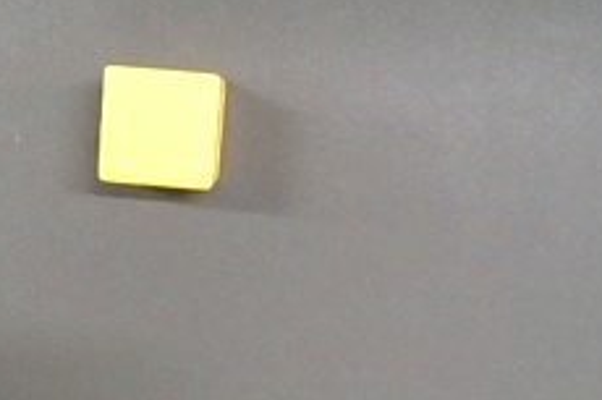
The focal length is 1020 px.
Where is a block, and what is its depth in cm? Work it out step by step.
Position in the image: (163, 116)
Endpoints: (102, 123), (222, 133)
Size in pixels = √((222 - 102)² + (133 - 123)²) = 120 px
Actual size ≈ 5.2 cm
Depth = focal length · actual size / size in pixels = 1020 · 5.2 / 120 = 44.2 cm
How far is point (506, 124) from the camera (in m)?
0.476
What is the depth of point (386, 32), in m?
0.470
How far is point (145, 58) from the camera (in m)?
0.477
